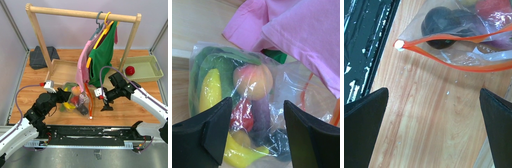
the small white slider at column 398, row 45 lateral offset from jaws (cm) ... left: 5.5
gripper advance to level with the small white slider at column 398, row 45 (cm) ... 9.5
